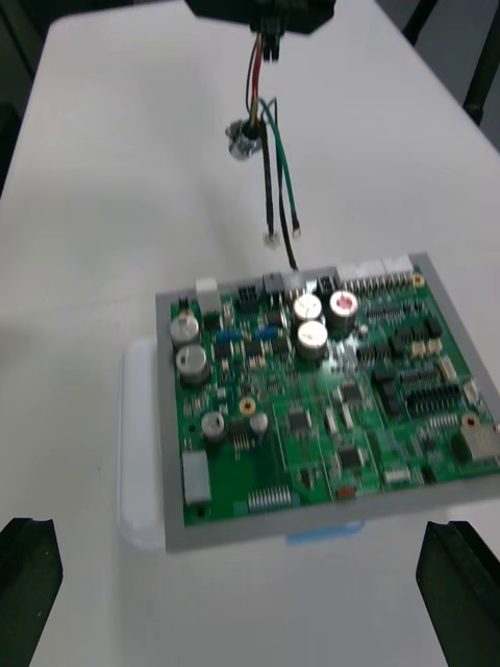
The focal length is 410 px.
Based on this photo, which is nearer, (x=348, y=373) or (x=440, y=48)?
(x=348, y=373)

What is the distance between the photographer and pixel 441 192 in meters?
0.539

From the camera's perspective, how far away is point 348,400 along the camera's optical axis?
23.1cm

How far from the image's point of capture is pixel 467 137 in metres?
0.600

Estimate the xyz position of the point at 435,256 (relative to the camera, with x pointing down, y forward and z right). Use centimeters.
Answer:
(-9.1, 47.8, 22.5)

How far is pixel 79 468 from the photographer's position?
369 mm

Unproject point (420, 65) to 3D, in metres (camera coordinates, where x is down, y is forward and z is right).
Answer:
(-0.478, 0.718, 0.312)

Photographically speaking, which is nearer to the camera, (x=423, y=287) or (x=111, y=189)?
(x=423, y=287)

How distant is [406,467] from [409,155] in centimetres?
52.2

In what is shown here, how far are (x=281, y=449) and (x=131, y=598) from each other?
202 mm

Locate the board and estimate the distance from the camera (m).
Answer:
(313,396), 0.233 m

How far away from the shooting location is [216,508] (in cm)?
20.7

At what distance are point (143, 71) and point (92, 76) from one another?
0.099 meters

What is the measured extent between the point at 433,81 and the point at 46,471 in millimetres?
811

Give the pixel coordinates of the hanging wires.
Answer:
(268, 179)

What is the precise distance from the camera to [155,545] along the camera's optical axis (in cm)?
24.4

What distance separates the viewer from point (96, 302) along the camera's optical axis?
474mm

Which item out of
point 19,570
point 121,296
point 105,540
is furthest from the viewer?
point 121,296

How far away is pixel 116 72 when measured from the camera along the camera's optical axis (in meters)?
0.782
